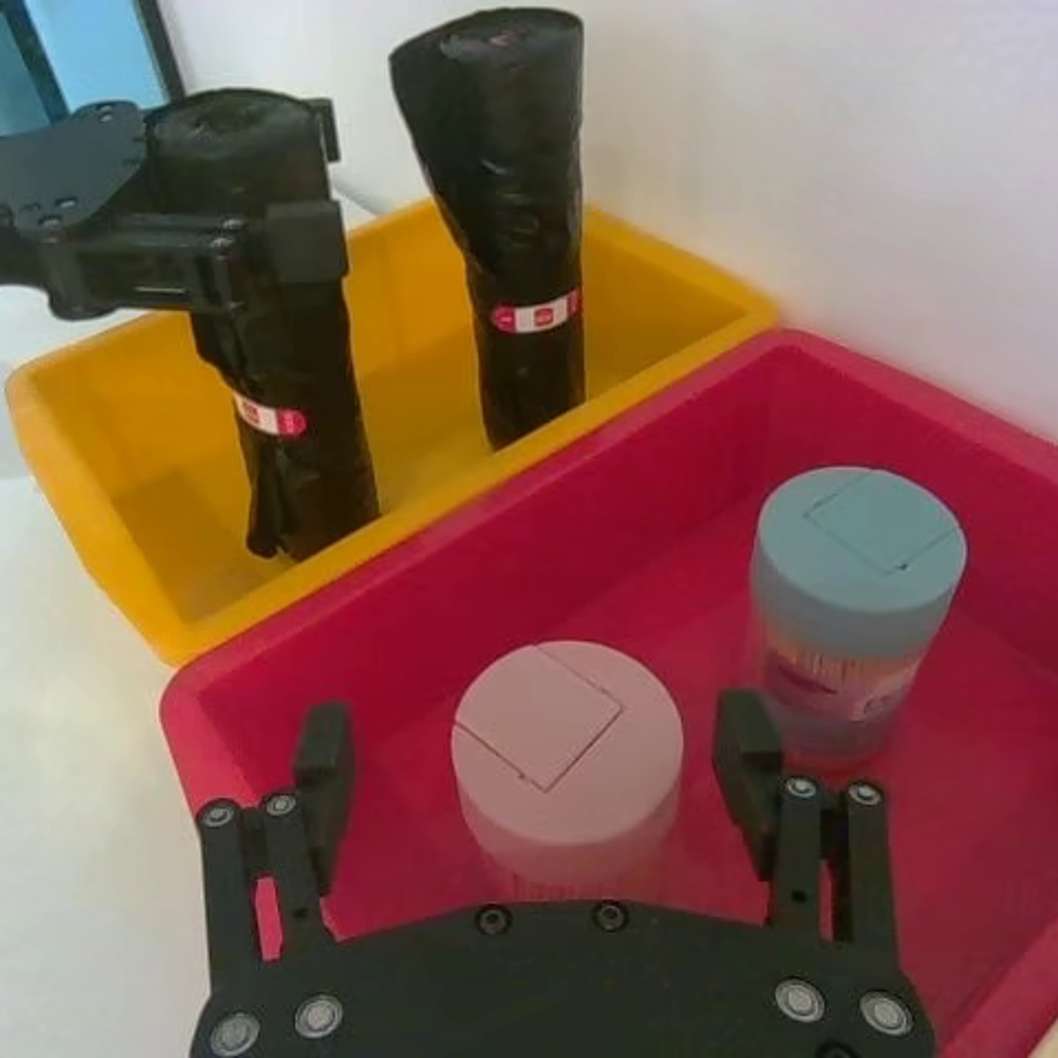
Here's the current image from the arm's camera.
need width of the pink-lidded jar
0.048 meters
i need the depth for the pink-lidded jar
0.184 meters
